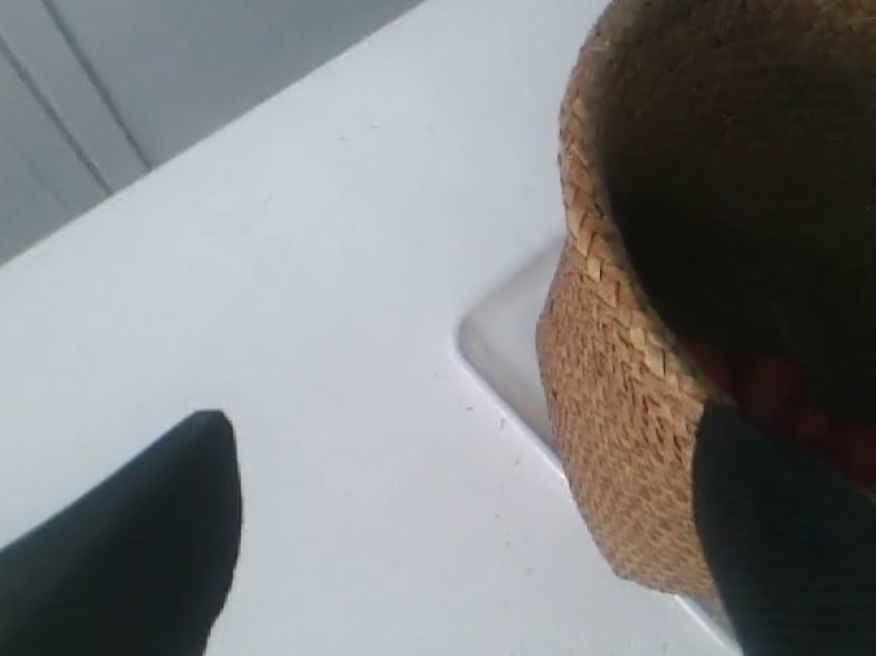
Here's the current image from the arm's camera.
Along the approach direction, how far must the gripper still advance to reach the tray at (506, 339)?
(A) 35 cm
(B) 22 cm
A
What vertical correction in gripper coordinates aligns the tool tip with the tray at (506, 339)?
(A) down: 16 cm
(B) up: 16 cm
A
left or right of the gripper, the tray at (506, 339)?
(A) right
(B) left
A
